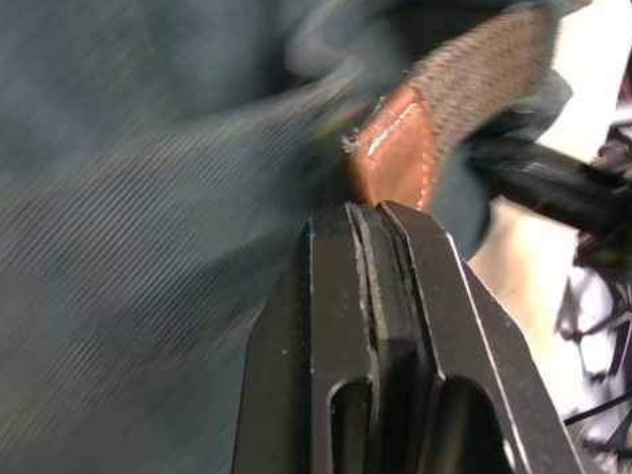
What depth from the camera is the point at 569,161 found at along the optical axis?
0.214 metres

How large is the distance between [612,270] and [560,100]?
0.077 meters

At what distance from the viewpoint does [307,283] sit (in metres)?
0.069

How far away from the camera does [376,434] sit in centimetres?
6.3

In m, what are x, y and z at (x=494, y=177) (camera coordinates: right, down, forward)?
(0.070, -0.023, 0.206)

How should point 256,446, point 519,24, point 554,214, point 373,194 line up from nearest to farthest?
point 256,446 < point 373,194 < point 519,24 < point 554,214

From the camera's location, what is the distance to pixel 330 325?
6.2cm

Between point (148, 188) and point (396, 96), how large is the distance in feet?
0.164

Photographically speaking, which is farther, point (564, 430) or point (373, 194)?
point (373, 194)

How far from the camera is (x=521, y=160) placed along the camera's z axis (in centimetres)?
20.2

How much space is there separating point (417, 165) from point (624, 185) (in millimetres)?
149

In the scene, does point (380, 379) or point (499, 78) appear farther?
point (499, 78)

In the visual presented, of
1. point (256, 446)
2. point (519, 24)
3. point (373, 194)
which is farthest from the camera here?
point (519, 24)

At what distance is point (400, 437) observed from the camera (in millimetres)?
65

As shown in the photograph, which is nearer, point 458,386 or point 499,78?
point 458,386

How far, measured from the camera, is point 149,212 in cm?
9.3

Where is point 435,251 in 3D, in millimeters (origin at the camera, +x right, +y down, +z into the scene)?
(16, 2, 72)

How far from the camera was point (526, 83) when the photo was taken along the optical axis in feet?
0.500

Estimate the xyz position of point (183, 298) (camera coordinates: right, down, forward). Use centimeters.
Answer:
(-2.4, 1.1, 9.6)

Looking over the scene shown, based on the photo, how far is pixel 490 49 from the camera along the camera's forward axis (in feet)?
0.425

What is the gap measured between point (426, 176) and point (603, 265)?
0.494 ft

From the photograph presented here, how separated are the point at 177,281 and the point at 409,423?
49 mm
